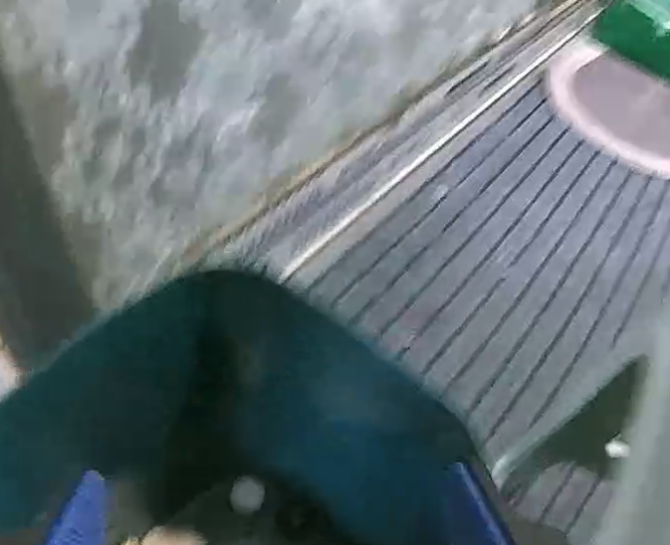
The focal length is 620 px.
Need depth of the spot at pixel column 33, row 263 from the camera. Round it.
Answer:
about 38 cm
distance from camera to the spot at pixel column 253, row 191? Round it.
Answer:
about 58 cm
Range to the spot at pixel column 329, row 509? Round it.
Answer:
about 49 cm
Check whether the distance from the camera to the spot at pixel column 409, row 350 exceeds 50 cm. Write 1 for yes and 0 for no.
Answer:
1
